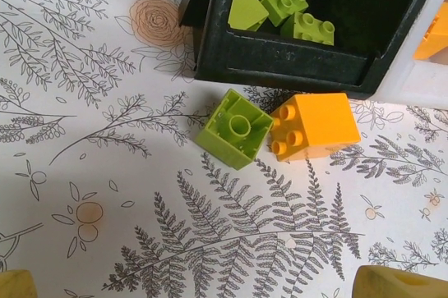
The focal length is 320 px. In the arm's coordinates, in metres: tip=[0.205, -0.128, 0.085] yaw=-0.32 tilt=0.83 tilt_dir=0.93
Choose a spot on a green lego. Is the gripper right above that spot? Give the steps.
Green lego: pixel (235, 127)
Where the gripper would land: (145, 278)
Error right in the picture ~ 0.046 m
Error up in the picture ~ 0.081 m
Picture right, in the arm's axes = (cos(yaw), sin(yaw)) = (cos(-0.32), sin(-0.32)) = (0.949, -0.315)
Picture up, in the arm's axes = (-sin(yaw), cos(yaw)) = (0.315, 0.949)
Move = error right * picture right + error up * picture up = 0.046 * (0.949, -0.315) + 0.081 * (0.315, 0.949) = (0.069, 0.062) m
Goal = tip + move = (0.205, -0.128) + (0.069, 0.062) = (0.274, -0.066) m
Distance to move = sqrt(0.069**2 + 0.062**2) = 0.093 m
Lined up (within 0.02 m)? 0.093 >= 0.02, so no
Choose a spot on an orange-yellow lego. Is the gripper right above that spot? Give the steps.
Orange-yellow lego: pixel (312, 127)
Where the gripper would land: (145, 278)
Error right in the picture ~ 0.086 m
Error up in the picture ~ 0.079 m
Picture right, in the arm's axes = (cos(yaw), sin(yaw)) = (cos(-0.32), sin(-0.32)) = (0.949, -0.315)
Picture up, in the arm's axes = (-sin(yaw), cos(yaw)) = (0.315, 0.949)
Move = error right * picture right + error up * picture up = 0.086 * (0.949, -0.315) + 0.079 * (0.315, 0.949) = (0.106, 0.048) m
Goal = tip + move = (0.205, -0.128) + (0.106, 0.048) = (0.311, -0.080) m
Distance to move = sqrt(0.106**2 + 0.048**2) = 0.116 m
Lined up (within 0.02 m)? 0.116 >= 0.02, so no
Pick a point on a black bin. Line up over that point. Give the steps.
Black bin: pixel (284, 59)
Where the gripper would land: (145, 278)
Error right in the picture ~ 0.066 m
Error up in the picture ~ 0.115 m
Picture right, in the arm's axes = (cos(yaw), sin(yaw)) = (cos(-0.32), sin(-0.32)) = (0.949, -0.315)
Picture up, in the arm's axes = (-sin(yaw), cos(yaw)) = (0.315, 0.949)
Move = error right * picture right + error up * picture up = 0.066 * (0.949, -0.315) + 0.115 * (0.315, 0.949) = (0.099, 0.088) m
Goal = tip + move = (0.205, -0.128) + (0.099, 0.088) = (0.304, -0.040) m
Distance to move = sqrt(0.099**2 + 0.088**2) = 0.132 m
Already lined up (within 0.02 m)? 0.132 >= 0.02, so no
